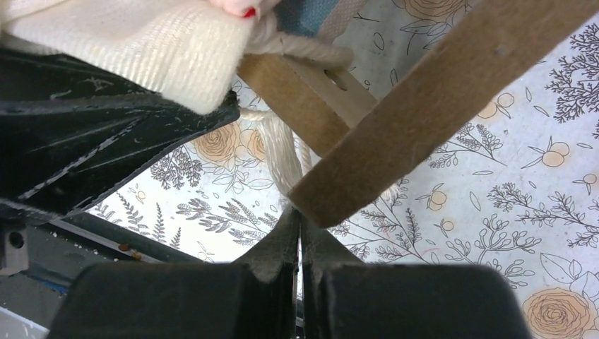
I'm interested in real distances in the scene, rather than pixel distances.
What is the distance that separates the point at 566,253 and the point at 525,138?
7.7cm

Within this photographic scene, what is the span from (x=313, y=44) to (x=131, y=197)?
23.7cm

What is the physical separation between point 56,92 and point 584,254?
0.266m

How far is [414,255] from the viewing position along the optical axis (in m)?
0.210

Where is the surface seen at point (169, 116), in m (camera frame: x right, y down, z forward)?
(-0.048, -0.020, 0.110)

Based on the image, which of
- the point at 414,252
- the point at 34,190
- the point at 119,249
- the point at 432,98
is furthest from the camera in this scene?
the point at 119,249

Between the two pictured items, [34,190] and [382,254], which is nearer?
[34,190]

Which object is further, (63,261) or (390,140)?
(63,261)

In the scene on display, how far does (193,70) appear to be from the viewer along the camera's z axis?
7.0cm

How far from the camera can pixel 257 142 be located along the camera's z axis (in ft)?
0.718

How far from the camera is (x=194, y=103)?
0.077m

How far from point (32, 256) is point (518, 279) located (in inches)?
16.98

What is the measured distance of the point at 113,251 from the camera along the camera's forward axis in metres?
0.287

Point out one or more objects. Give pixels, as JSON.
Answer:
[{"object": "pale fringe", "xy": [282, 159]}]

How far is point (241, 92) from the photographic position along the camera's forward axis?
21.3cm

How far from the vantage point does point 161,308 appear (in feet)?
0.100

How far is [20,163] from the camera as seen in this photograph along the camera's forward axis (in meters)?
0.098

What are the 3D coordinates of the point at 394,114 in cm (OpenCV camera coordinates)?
(2.0, -1.3, 6.7)
